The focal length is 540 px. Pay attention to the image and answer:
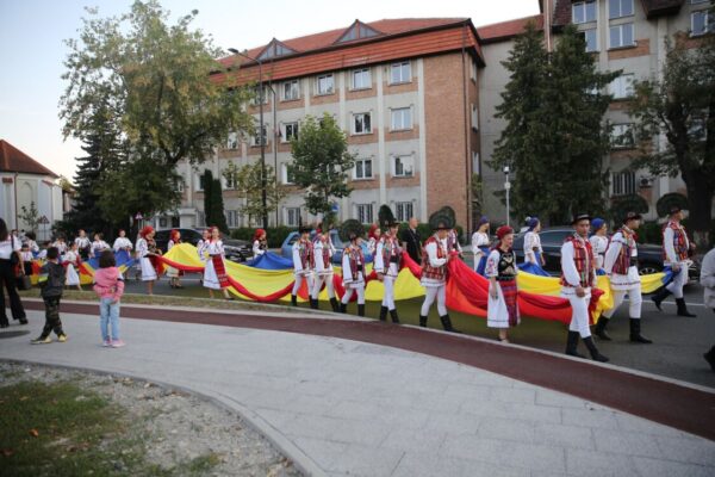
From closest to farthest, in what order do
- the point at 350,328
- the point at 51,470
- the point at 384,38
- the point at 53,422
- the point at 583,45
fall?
the point at 51,470
the point at 53,422
the point at 350,328
the point at 583,45
the point at 384,38

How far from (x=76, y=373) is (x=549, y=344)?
7.12 metres

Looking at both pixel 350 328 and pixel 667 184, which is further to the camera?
pixel 667 184

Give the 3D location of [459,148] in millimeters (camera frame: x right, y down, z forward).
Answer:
(6971, -6156, 37281)

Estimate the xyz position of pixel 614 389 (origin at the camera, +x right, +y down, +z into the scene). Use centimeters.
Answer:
(291, 171, 617)

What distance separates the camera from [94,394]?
6418mm

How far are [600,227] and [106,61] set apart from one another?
110 ft

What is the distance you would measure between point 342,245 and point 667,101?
18.8 m

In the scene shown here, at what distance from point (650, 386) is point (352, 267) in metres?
6.61

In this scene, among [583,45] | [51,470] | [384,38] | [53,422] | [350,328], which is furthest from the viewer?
[384,38]

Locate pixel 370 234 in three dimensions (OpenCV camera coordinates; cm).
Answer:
(29, -10, 1282)

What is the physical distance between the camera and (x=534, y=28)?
1266 inches

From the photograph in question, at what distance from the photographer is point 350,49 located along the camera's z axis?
133 feet

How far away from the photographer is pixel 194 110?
36.6m

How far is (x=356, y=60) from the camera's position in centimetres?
4025

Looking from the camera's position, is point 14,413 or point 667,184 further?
point 667,184

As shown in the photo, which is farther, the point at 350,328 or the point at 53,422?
the point at 350,328

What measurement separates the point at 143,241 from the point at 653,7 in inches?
1293

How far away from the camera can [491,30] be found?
1679 inches

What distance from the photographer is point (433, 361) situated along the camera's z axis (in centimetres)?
742

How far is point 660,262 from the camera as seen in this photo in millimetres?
14781

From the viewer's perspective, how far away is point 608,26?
3528 cm

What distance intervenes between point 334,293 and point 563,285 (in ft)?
18.9
